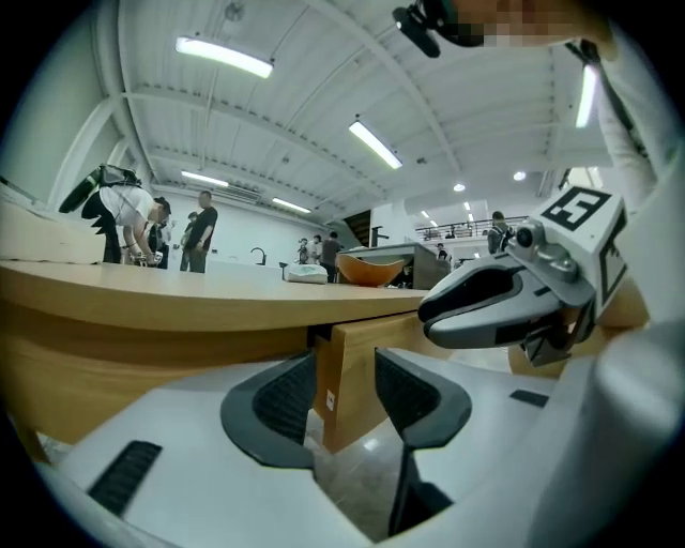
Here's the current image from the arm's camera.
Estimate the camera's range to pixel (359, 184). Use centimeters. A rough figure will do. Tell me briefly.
Relative to the camera, pixel (359, 184) sits at a depth of 346 centimeters.

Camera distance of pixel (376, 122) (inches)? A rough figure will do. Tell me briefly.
The camera sees pixel (376, 122) at a depth of 76 inches.

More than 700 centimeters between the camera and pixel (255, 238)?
no

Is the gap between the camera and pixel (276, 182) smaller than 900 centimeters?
yes

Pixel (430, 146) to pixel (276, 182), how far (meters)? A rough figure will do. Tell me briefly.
The straight-line distance between pixel (430, 146) and pixel (276, 182) is 3.60 meters.

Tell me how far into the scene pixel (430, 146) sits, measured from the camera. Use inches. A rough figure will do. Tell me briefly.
Looking through the camera, pixel (430, 146) is about 86 inches away.

